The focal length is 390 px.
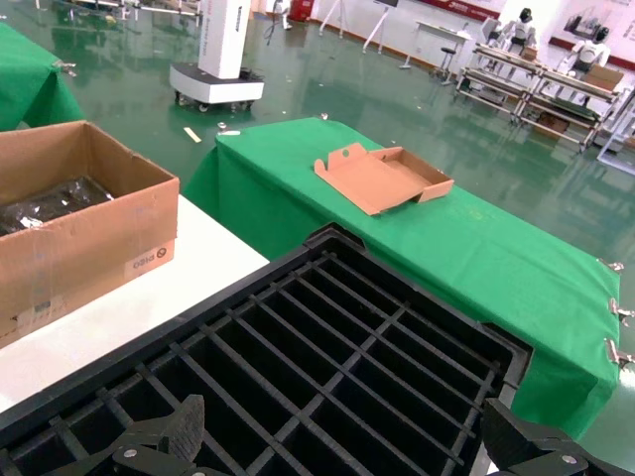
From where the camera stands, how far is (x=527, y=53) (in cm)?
569.4

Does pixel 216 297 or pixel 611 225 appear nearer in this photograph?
pixel 216 297

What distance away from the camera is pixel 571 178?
4459 millimetres

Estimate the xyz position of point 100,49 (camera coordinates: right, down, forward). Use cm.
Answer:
(-219.8, -192.4, 386.0)

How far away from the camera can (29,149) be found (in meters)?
0.60

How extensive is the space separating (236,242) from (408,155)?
853 mm

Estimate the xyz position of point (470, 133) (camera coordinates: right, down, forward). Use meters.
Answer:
(1.915, -1.358, 4.903)

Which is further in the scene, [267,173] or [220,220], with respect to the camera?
[220,220]

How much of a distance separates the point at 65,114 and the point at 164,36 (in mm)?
4205

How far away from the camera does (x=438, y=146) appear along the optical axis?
4.15 meters

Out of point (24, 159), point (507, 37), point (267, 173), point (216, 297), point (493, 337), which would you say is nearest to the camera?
point (216, 297)

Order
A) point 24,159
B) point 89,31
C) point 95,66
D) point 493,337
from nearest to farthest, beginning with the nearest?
point 493,337 < point 24,159 < point 95,66 < point 89,31

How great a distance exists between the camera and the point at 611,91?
5.20 metres

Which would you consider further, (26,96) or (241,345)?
(26,96)

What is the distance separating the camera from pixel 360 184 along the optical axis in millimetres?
1160

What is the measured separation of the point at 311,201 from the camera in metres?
1.05

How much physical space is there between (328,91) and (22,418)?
4.86 m

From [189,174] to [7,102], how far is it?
120.7 cm

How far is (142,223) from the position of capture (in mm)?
556

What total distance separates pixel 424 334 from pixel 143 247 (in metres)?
0.43

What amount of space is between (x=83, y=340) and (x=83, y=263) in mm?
105

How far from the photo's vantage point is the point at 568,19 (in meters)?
5.76

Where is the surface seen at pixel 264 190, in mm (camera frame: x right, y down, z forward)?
(-160, -144, 1130)
